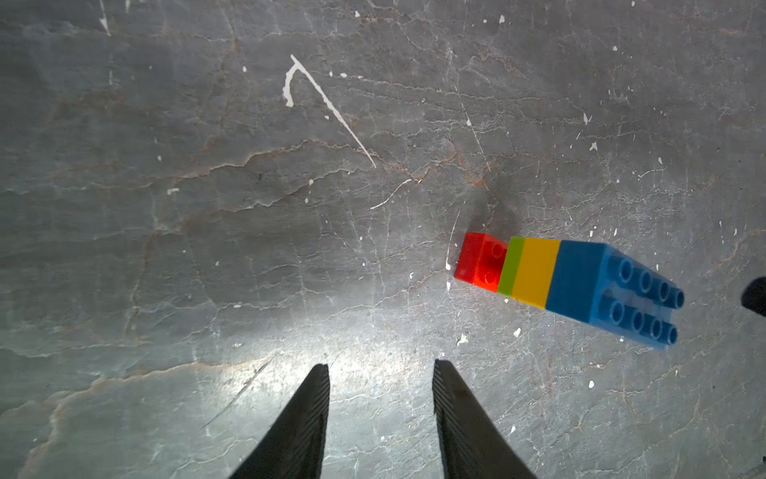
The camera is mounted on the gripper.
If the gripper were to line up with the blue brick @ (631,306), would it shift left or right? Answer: right
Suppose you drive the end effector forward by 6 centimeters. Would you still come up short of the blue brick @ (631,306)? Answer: no
